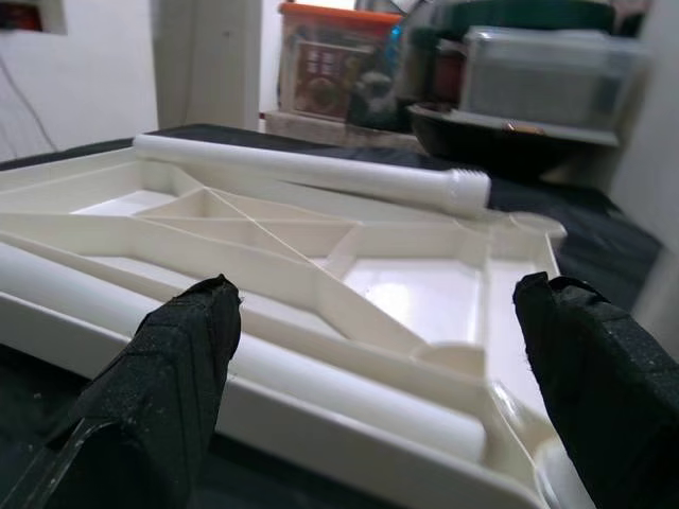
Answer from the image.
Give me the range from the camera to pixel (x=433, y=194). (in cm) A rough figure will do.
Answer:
41 centimeters
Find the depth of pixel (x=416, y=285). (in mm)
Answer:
330 millimeters
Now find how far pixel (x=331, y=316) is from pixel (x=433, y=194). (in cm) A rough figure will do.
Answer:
20 centimeters
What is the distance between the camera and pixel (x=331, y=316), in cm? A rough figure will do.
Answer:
26 centimeters
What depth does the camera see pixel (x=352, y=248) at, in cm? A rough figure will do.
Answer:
36 centimeters
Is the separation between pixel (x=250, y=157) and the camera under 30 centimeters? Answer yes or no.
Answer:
no
